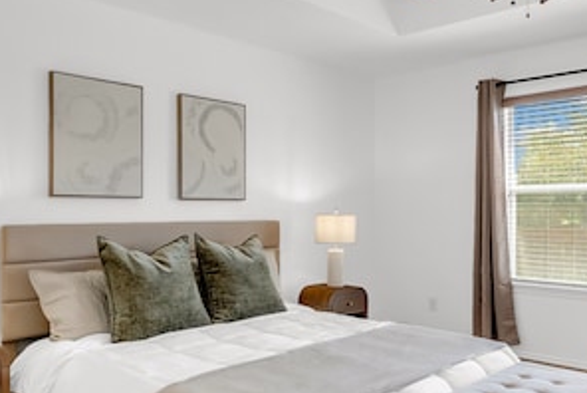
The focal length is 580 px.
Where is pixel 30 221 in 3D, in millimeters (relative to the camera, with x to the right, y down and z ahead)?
(-1494, 150, 3422)

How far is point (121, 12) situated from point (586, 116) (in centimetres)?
343

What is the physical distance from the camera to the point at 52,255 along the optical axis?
341 centimetres

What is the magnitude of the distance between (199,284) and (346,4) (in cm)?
206

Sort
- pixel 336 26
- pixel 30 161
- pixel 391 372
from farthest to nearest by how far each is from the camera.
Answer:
pixel 336 26 → pixel 30 161 → pixel 391 372

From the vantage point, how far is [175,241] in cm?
372

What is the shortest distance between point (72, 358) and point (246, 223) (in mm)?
1852

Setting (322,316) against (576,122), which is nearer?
(322,316)

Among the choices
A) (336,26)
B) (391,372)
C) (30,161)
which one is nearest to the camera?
(391,372)

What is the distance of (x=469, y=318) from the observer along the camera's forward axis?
492cm

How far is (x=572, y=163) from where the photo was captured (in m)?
4.46

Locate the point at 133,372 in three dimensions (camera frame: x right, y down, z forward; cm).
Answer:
(-66, 74, 245)

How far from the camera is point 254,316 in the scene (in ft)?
11.6

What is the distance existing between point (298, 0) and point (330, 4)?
251mm

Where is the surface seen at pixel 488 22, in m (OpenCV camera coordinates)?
(1.35, -1.18, 3.97)

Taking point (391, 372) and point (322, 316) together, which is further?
point (322, 316)

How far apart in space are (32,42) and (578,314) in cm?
418

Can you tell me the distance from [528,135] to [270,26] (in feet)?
7.53

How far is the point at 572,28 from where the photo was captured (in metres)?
4.10

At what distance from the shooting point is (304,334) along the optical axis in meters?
3.17

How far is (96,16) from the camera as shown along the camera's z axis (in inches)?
146

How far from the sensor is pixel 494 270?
182 inches

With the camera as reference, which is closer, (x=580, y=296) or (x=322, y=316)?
(x=322, y=316)
